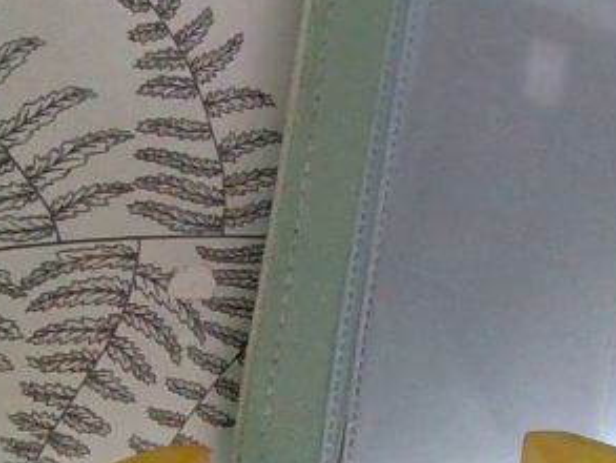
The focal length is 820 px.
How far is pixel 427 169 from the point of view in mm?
134

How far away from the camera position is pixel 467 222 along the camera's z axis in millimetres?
138

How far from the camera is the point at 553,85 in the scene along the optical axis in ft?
0.46

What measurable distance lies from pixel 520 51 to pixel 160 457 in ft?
0.29

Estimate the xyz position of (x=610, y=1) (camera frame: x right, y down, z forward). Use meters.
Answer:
(0.055, -0.042, 0.144)

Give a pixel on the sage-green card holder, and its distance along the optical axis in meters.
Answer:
[577, 243], 0.148 meters

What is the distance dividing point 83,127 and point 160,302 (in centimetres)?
2.9

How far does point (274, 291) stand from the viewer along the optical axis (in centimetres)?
12.7

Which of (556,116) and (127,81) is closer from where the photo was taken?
(127,81)

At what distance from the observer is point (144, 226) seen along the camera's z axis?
0.412ft

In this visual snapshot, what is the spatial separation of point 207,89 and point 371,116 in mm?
26

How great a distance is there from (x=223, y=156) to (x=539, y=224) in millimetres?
57

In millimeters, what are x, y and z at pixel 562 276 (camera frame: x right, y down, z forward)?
(46, 8, 148)

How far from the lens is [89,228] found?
12.2 centimetres

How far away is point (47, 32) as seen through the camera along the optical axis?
116 mm

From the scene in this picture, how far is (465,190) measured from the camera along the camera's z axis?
0.14 m

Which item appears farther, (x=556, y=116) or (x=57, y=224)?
(x=556, y=116)
